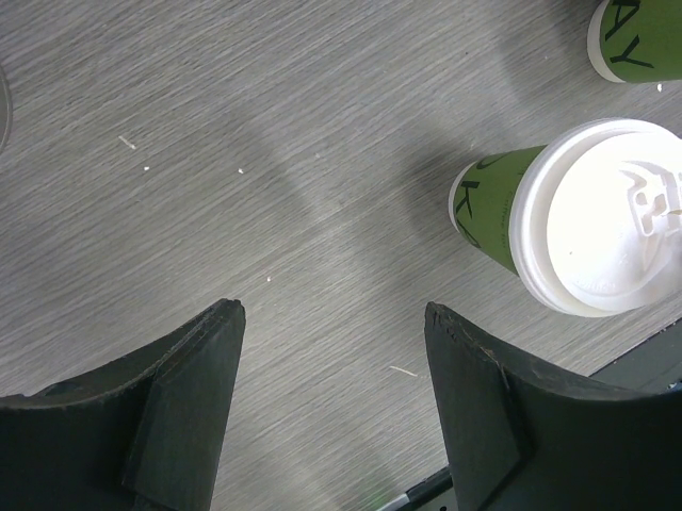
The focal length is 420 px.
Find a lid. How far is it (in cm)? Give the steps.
Location: (614, 223)
Edge pixels: (614, 136), (614, 310)
Size in the image = 310 − 136 = 174 px
True size ≈ 7.7 cm
Depth = focal length × true size ÷ size in the image = 420 × 7.7 ÷ 174 = 18.6 cm
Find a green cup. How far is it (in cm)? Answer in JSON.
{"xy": [484, 191], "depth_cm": 23.2}
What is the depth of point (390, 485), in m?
0.342
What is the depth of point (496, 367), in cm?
8.5
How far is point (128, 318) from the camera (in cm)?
27.1
